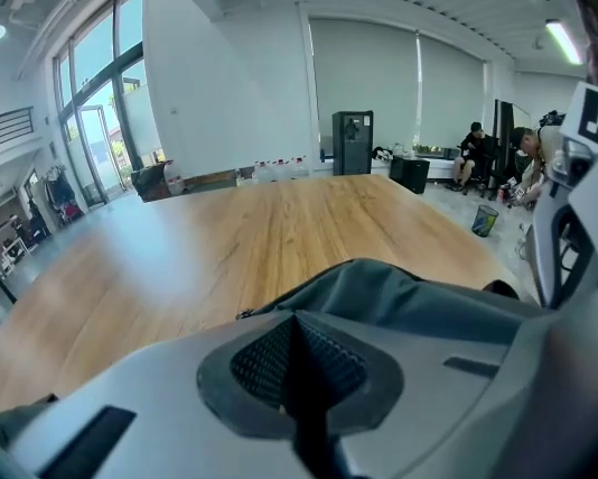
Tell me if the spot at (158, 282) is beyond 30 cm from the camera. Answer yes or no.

No.

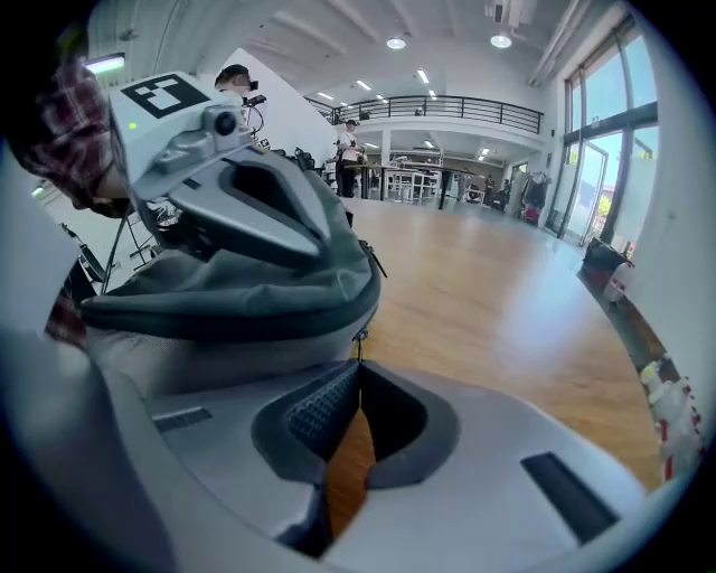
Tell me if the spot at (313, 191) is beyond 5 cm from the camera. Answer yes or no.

Yes.

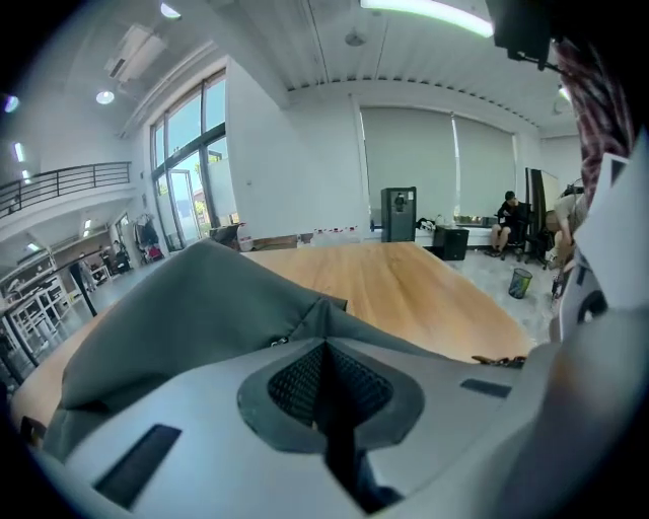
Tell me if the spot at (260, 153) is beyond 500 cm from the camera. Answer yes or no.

No.

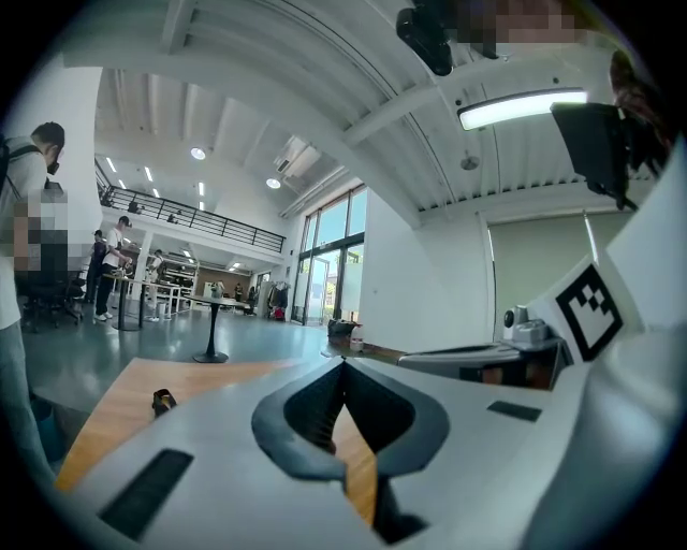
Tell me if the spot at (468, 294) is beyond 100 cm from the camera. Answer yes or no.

Yes.

